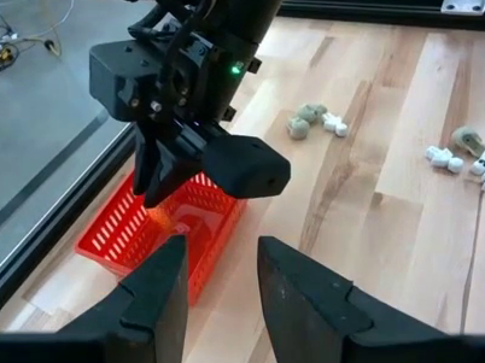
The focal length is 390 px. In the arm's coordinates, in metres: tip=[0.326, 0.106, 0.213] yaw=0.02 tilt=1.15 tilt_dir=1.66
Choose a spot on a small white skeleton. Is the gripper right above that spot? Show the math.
Small white skeleton: at (440, 157)
Where the gripper would land: below the image
Offset right in the image ~ 0.205 m
Offset up in the image ~ 0.222 m
Image right, in the arm's axes = (cos(yaw), sin(yaw)) = (cos(0.02), sin(0.02)) = (1.000, 0.020)
Image up, in the arm's axes = (-sin(yaw), cos(yaw)) = (-0.020, 1.000)
Move = offset right * image right + offset up * image up = 0.205 * (1.000, 0.020) + 0.222 * (-0.020, 1.000) = (0.201, 0.226) m
Goal = tip + move = (0.326, 0.106) + (0.201, 0.226) = (0.527, 0.332) m
Length of the move = sqrt(0.201**2 + 0.226**2) = 0.302 m
Lined up (within 0.02 m)? 0.302 >= 0.02, so no
